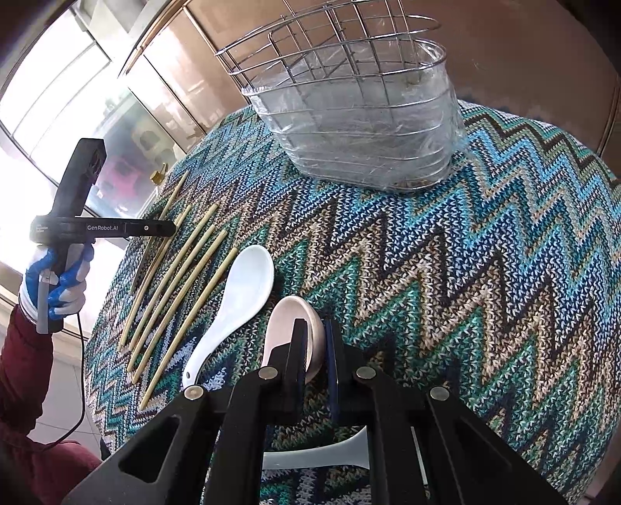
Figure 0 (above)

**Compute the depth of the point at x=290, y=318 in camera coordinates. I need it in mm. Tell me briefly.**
127 mm.

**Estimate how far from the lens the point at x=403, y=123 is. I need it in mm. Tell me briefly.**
Roughly 105 mm.

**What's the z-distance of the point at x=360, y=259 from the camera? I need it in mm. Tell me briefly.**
About 150 mm.

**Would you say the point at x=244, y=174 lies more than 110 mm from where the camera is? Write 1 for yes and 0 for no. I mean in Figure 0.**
1

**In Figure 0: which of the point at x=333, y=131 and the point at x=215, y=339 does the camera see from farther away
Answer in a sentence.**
That would be the point at x=215, y=339.

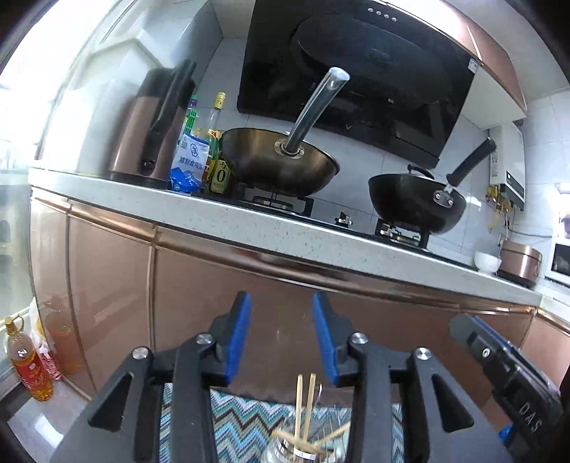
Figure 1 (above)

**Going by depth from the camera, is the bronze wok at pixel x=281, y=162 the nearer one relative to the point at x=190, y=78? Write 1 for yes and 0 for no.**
0

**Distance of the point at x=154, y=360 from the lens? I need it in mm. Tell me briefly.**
66 mm or so.

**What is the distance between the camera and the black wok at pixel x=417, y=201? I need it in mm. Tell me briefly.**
Around 467 mm.

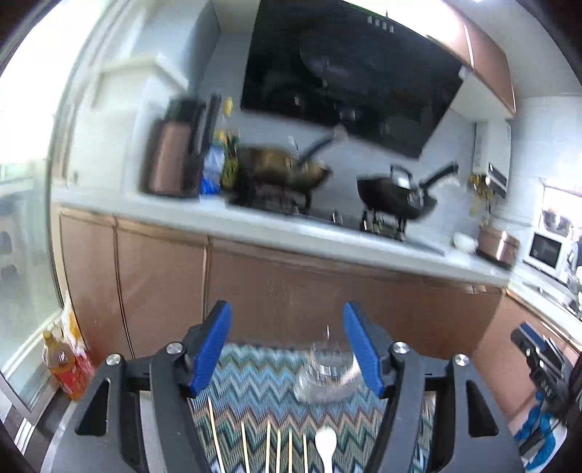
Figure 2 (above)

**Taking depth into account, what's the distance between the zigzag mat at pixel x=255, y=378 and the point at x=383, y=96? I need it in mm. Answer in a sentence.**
It comes to 942 mm.

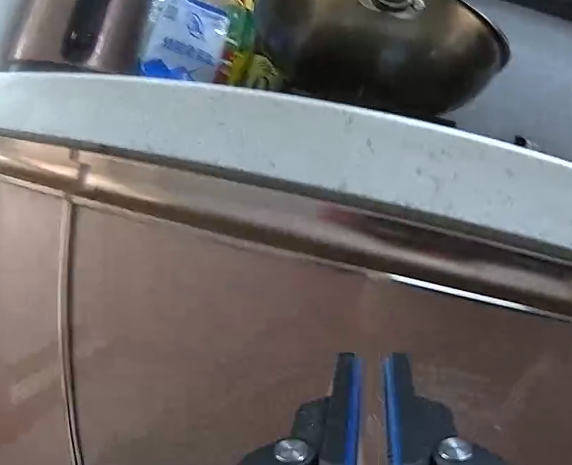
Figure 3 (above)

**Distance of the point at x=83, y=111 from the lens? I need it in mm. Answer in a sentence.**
It's 261 mm away.

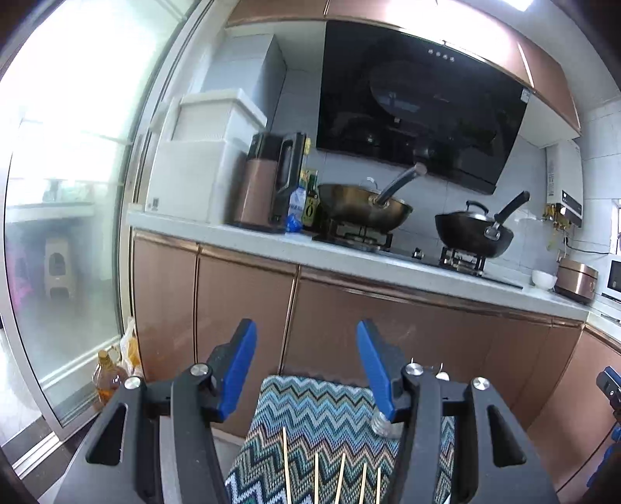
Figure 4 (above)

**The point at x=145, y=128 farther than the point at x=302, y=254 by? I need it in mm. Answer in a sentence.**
The point at x=145, y=128 is 137 mm farther back.

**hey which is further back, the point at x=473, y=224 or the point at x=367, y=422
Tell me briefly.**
Probably the point at x=473, y=224.

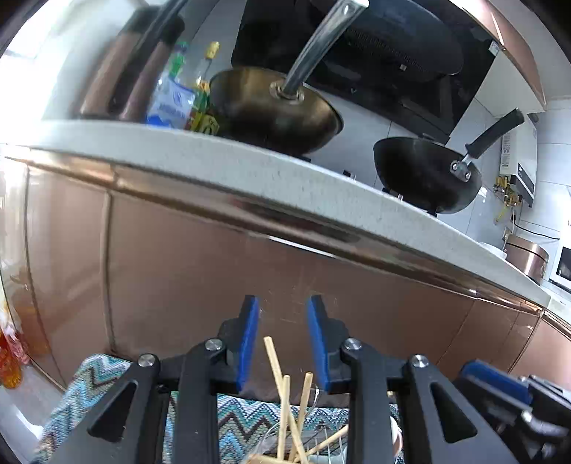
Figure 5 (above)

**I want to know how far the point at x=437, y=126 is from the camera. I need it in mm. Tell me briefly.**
Around 681 mm.

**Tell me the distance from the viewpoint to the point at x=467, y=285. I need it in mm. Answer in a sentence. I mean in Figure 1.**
I'd estimate 297 mm.

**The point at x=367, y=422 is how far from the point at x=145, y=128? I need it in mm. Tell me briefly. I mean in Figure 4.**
Just about 1171 mm.

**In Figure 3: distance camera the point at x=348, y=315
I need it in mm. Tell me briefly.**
Depth: 232 mm.

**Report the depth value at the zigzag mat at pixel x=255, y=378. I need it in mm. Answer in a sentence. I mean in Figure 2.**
It's about 451 mm away.

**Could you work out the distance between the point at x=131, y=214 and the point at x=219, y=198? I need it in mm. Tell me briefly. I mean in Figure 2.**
Approximately 279 mm.

